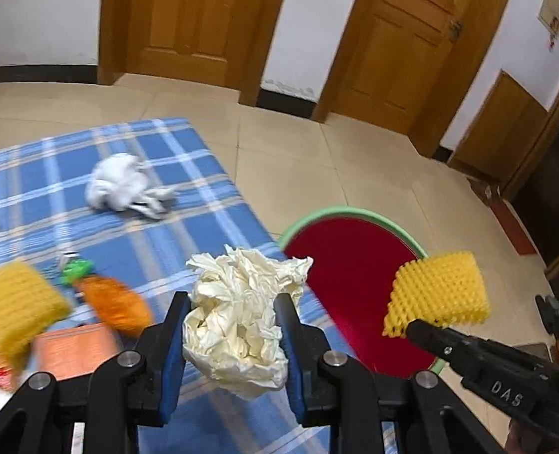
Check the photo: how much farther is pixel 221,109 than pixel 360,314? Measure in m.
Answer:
The range offset of pixel 221,109 beyond pixel 360,314 is 1.09 m.
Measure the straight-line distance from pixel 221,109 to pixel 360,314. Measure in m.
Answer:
The distance of pixel 221,109 from pixel 360,314 is about 1.43 m.
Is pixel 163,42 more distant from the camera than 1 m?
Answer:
Yes.
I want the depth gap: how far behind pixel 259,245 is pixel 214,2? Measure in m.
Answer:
The extra depth of pixel 214,2 over pixel 259,245 is 1.12 m.
